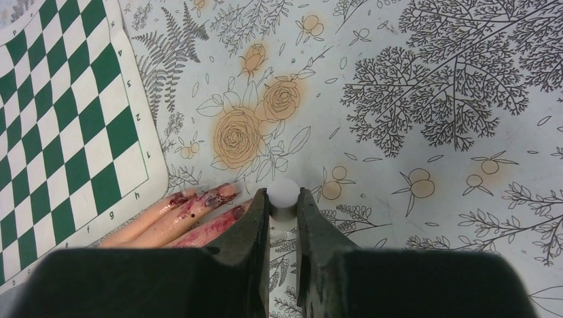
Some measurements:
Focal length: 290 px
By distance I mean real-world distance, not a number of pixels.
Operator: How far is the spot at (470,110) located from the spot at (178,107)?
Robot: Approximately 198 mm.
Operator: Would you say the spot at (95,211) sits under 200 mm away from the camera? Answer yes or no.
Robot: No.
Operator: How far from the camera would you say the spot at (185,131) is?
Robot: Roughly 228 mm.
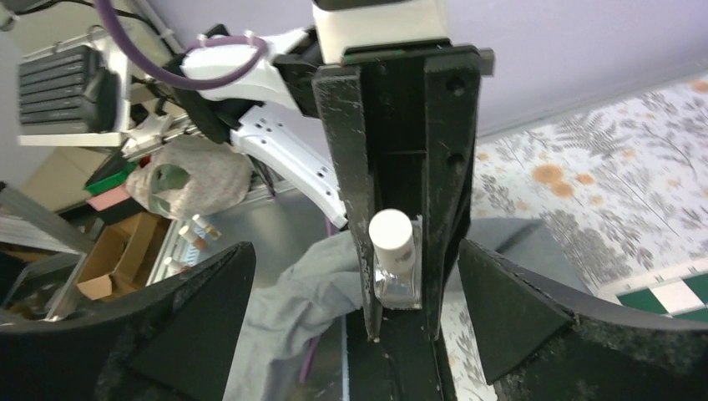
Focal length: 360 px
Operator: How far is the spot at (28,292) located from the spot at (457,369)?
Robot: Approximately 2837 mm.
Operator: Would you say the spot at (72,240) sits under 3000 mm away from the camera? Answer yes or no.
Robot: Yes.
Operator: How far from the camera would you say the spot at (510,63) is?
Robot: Roughly 680 mm.
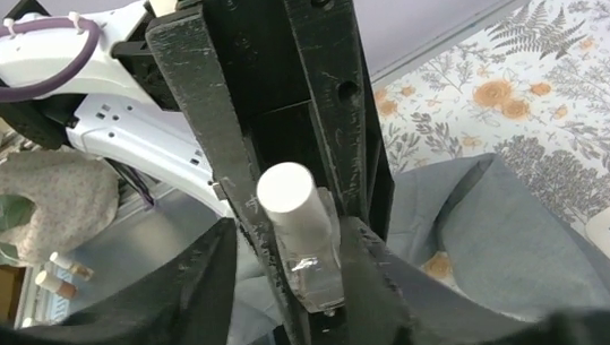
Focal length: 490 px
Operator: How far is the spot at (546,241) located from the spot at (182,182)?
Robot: Approximately 341 mm.
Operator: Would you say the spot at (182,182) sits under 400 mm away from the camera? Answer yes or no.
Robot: No.
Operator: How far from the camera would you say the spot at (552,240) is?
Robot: Roughly 420 mm.
